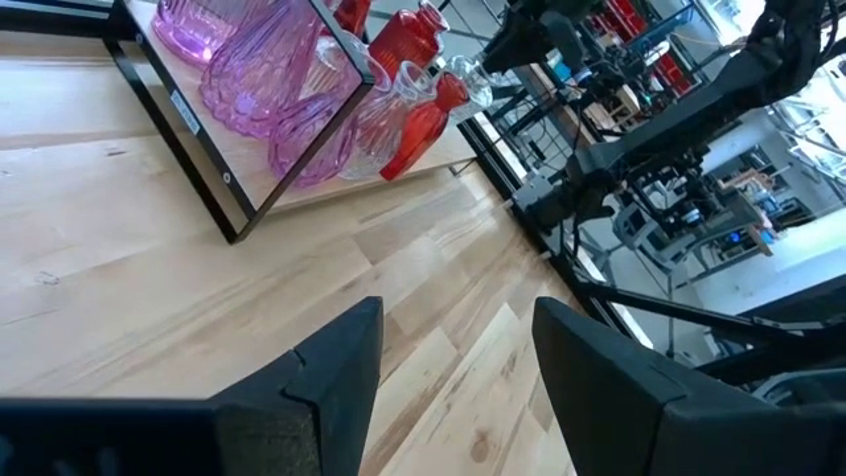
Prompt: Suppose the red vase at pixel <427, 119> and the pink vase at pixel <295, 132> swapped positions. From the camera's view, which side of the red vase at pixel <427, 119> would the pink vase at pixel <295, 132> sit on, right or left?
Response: right

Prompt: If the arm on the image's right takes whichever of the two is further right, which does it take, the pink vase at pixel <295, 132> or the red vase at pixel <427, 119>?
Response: the red vase

